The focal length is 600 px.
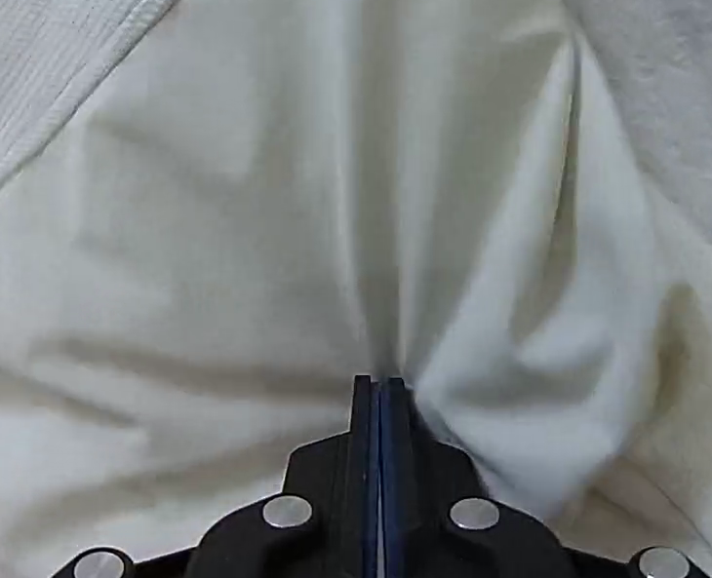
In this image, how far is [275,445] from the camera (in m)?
0.14

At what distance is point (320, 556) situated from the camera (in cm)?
8.1

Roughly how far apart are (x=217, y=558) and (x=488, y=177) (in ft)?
0.28

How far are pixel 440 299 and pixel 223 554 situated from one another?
67mm

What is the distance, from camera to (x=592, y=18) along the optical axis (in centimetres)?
12.3

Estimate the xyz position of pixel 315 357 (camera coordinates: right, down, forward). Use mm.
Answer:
(-9, 15, 137)

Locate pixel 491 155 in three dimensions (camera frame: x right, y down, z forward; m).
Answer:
(0.026, -0.026, 0.116)

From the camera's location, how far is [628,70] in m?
0.12

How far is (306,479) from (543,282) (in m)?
0.06

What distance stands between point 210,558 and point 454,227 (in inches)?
3.01

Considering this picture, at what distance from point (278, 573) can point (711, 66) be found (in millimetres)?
130

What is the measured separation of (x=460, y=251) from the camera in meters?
0.12

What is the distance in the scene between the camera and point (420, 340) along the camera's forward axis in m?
0.13

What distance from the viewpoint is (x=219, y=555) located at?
76 mm

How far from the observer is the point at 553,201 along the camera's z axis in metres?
0.11

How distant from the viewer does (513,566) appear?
2.84 inches

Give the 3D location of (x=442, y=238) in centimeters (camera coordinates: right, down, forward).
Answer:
(1.7, -1.0, 12.0)
